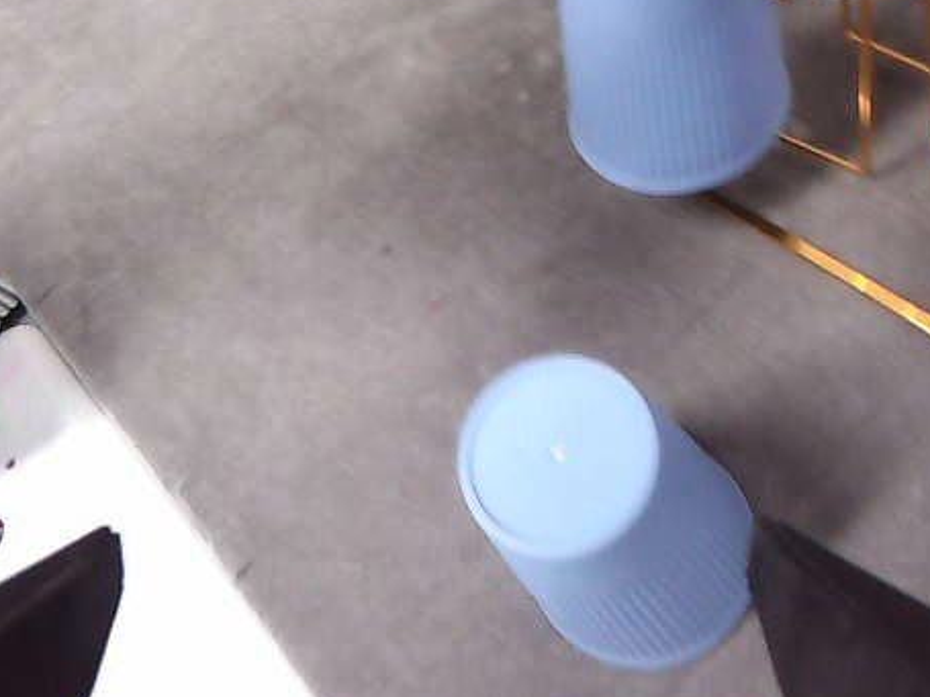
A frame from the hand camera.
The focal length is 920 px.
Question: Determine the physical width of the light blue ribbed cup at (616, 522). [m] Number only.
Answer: 0.063

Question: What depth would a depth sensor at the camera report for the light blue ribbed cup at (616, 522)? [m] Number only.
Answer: 0.238

